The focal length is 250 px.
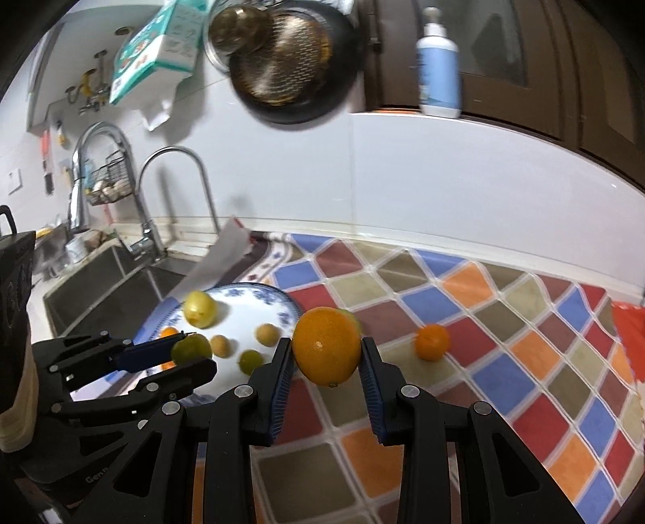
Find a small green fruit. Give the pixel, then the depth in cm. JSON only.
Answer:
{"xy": [250, 360], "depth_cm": 24.0}

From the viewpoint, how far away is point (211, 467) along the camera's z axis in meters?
0.045

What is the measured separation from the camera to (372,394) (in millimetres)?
85

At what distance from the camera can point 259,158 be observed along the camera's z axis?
402mm

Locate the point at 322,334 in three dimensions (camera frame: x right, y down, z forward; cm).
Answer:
(-0.1, 2.5, 10.9)

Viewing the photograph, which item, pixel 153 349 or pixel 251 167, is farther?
pixel 251 167

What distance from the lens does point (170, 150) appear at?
0.971 feet

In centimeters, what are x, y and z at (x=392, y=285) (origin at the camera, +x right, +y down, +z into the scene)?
(10.1, 1.2, 36.7)

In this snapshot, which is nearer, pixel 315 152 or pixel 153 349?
pixel 153 349

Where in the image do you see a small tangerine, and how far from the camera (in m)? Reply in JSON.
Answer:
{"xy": [432, 342], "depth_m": 0.233}

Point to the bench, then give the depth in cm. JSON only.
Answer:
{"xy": [503, 322], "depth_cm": 27.9}

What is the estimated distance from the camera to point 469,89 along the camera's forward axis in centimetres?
26.2

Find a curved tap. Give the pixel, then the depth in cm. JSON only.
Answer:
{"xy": [205, 180], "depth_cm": 35.3}

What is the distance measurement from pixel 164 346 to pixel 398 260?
335 millimetres

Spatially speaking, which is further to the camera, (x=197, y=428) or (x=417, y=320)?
(x=417, y=320)

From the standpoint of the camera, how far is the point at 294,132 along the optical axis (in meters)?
0.353

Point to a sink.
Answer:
[105,290]

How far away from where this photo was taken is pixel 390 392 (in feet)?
0.264

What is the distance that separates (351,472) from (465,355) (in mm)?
181

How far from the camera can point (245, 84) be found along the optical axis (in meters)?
0.285

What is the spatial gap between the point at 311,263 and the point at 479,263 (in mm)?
281

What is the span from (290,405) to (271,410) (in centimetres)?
16.8
